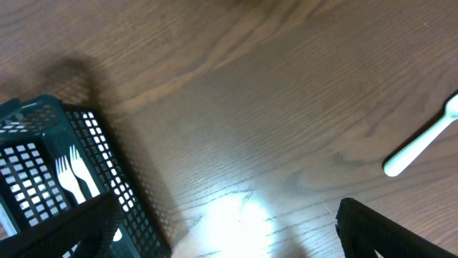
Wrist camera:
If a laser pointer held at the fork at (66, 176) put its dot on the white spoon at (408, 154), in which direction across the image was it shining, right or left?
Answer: Right.
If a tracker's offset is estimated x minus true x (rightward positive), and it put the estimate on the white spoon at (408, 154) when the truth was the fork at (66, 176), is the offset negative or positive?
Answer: Positive.
